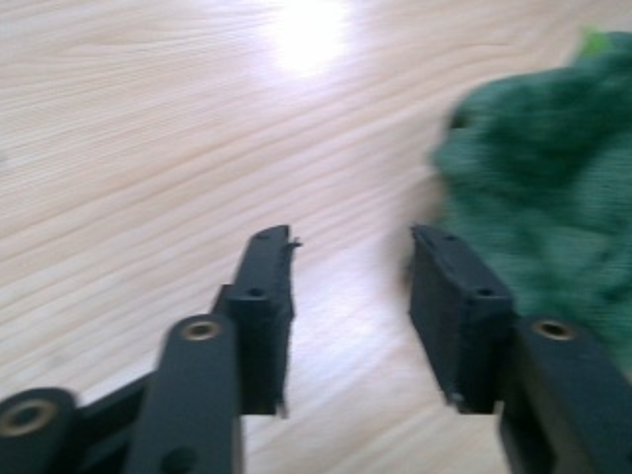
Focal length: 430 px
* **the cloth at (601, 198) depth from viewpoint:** 0.162 metres
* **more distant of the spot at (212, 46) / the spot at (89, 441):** the spot at (212, 46)
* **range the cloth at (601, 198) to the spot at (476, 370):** 0.122 metres
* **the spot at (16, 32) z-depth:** 0.235 metres
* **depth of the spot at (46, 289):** 0.164 metres
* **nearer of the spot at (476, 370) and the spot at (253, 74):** the spot at (476, 370)
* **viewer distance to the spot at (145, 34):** 0.242 metres
